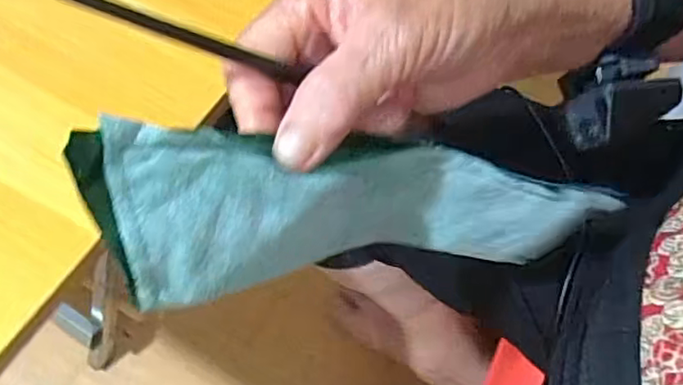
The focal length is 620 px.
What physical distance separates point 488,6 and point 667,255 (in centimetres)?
16.9

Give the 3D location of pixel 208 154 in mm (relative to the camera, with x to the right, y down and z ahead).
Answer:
(-44, -13, 206)

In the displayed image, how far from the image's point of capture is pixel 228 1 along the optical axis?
38.6 cm

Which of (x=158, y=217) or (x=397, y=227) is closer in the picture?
(x=158, y=217)

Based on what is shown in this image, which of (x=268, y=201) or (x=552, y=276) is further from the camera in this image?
(x=552, y=276)

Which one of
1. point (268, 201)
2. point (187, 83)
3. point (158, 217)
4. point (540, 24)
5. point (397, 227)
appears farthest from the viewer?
point (187, 83)

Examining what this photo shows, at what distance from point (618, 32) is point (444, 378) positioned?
46.6cm

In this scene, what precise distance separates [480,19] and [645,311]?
173mm

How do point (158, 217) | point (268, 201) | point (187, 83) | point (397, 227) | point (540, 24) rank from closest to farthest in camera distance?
point (158, 217), point (268, 201), point (540, 24), point (397, 227), point (187, 83)

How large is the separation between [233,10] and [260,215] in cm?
20.8

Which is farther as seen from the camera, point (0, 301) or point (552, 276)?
point (552, 276)

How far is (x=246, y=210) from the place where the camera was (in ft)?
0.702

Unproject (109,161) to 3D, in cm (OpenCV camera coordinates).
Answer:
(-7.1, -0.9, 18.8)

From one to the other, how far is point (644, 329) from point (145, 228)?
23.6cm

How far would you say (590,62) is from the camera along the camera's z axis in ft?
0.972

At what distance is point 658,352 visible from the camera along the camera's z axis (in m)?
0.283

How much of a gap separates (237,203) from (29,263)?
0.151 meters

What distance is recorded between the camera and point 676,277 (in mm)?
297

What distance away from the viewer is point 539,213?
0.295m

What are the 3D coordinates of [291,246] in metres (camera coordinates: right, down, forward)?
(-0.019, 0.021, 0.237)

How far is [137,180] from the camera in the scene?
19.4 centimetres

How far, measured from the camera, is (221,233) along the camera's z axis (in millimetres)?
211

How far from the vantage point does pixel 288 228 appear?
22.8cm
